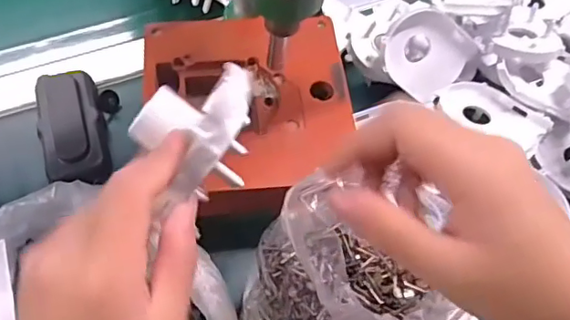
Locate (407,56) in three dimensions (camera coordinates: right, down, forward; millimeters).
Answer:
(101, -87, 461)

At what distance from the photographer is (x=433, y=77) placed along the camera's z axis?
0.471 metres

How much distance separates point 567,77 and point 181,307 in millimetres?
377

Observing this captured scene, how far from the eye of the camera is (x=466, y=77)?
0.495 m

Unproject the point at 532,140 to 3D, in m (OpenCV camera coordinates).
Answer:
(0.200, -0.016, 0.459)

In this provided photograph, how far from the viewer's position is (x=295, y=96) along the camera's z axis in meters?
0.397

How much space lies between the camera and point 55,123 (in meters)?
0.416

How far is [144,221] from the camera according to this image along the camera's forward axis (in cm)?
20.0

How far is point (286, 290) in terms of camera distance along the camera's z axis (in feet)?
0.985

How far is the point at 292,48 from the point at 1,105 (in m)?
0.245

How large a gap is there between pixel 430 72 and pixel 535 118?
3.64 inches

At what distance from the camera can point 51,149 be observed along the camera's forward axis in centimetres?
41.2

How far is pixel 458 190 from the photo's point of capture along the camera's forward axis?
0.673ft

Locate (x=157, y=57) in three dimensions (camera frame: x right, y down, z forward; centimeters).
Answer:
(-9.8, -7.8, 40.0)

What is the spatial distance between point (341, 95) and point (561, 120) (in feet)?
0.634

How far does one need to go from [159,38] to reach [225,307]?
20.9cm

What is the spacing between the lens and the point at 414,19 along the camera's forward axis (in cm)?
43.7
